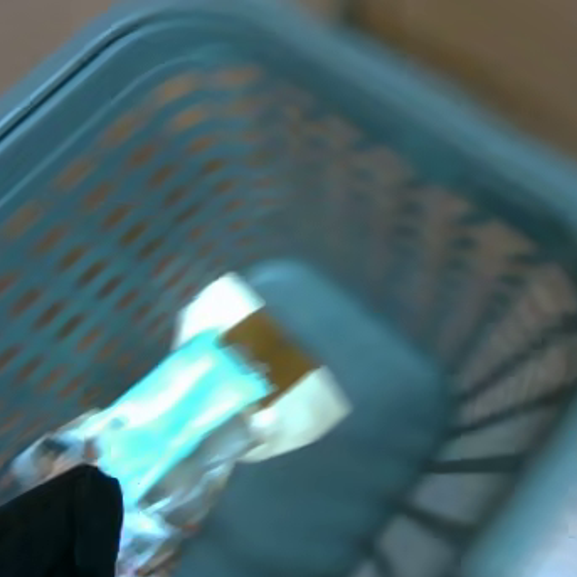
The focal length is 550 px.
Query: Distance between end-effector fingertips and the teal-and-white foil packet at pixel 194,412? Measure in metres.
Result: 0.324
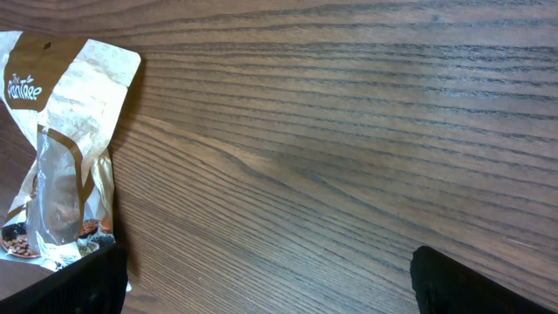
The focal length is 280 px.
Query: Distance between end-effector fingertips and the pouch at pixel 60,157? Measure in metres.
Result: 0.203
